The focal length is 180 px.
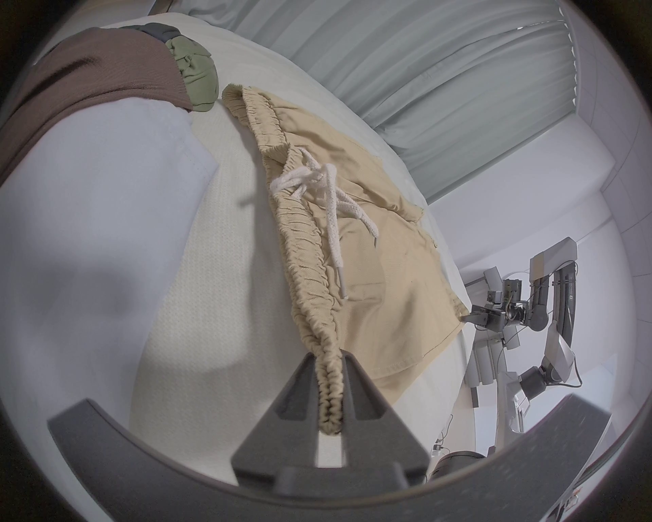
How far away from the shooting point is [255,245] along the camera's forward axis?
111mm

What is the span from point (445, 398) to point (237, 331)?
337mm

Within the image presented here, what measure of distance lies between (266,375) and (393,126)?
1.56 metres

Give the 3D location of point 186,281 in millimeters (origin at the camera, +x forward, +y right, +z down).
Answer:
(73, -69, 10)

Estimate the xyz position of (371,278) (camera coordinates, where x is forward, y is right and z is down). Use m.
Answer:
(0.134, 0.035, 0.013)

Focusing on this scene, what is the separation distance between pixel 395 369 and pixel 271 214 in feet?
0.54

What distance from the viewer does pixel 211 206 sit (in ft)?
0.33

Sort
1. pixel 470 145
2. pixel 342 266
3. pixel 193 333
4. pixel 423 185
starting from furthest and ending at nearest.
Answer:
pixel 423 185, pixel 470 145, pixel 342 266, pixel 193 333

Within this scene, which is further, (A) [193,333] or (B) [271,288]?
(B) [271,288]

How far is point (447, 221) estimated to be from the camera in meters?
1.83

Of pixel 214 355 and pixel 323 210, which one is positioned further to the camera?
pixel 323 210

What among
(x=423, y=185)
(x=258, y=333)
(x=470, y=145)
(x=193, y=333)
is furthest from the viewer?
(x=423, y=185)

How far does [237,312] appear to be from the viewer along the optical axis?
0.278ft

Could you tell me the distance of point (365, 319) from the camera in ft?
0.39

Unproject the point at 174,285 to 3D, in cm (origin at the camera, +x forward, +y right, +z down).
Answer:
(6.9, -7.3, 1.2)

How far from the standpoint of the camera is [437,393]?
0.20 meters

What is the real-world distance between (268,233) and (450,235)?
2324 mm

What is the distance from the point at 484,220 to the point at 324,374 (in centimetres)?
238.5

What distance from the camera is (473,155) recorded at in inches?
49.74

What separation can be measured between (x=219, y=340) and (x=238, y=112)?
218mm

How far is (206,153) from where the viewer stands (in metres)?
0.10

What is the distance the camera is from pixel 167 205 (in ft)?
0.21

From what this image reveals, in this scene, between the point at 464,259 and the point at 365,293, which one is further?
the point at 464,259
